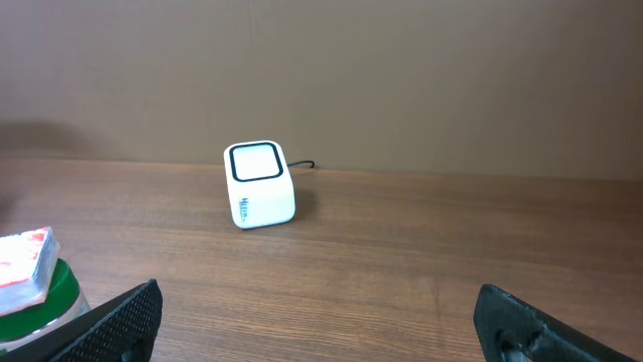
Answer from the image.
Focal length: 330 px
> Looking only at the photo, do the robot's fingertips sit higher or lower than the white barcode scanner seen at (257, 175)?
lower
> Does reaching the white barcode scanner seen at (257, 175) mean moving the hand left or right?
left
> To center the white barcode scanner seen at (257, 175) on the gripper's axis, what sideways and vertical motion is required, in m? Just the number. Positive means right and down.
(-0.088, 0.115)
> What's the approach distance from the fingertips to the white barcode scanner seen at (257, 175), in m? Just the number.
0.353
